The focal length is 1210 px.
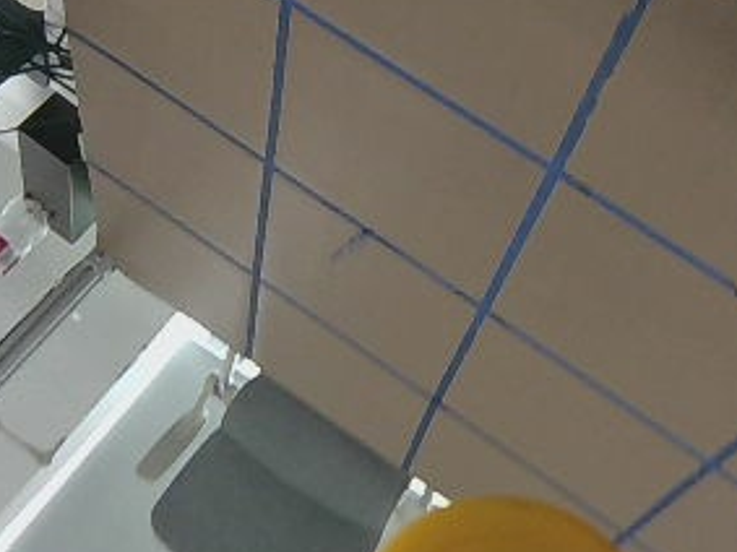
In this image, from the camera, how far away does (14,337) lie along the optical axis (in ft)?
4.874

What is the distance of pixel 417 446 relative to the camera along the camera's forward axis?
1411 mm

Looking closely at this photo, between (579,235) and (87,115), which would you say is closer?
(579,235)

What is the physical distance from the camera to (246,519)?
233.3cm

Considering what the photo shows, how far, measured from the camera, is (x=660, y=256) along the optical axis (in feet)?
2.868

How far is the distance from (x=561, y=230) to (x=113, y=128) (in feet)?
1.706

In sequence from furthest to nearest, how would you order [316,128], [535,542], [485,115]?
[316,128]
[485,115]
[535,542]

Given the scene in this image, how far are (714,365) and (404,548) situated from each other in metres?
0.826

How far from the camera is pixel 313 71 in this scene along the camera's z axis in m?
0.951

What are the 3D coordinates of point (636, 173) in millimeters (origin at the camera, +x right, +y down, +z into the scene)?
(183, -70, 819)

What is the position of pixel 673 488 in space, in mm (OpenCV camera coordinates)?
(284, 197, 1125)

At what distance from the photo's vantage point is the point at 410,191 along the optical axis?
100.3 centimetres

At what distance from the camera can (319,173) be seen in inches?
42.06

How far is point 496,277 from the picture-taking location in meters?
1.033

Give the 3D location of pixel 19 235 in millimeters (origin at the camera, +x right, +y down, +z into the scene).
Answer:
(-449, -53, 1573)

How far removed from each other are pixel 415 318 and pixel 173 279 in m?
0.394

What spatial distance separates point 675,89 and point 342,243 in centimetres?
46.1

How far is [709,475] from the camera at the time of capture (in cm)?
107.0

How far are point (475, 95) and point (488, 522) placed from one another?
72.4cm

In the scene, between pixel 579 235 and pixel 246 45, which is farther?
pixel 246 45

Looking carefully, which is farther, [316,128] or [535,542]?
[316,128]

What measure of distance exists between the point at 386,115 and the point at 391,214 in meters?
0.134

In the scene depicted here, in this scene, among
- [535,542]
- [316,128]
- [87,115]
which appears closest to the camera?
[535,542]
